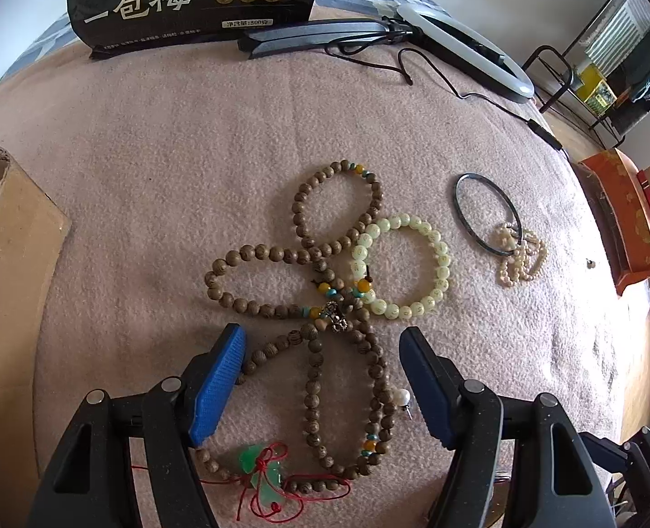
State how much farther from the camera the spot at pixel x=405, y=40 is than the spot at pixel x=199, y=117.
9.7 cm
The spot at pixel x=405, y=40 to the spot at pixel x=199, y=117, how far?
27.0 cm
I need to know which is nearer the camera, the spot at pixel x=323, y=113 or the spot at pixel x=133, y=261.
The spot at pixel x=133, y=261
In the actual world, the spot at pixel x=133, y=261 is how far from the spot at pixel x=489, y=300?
20.4 cm
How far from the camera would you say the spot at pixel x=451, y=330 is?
14.2 cm
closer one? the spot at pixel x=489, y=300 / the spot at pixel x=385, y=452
The spot at pixel x=385, y=452
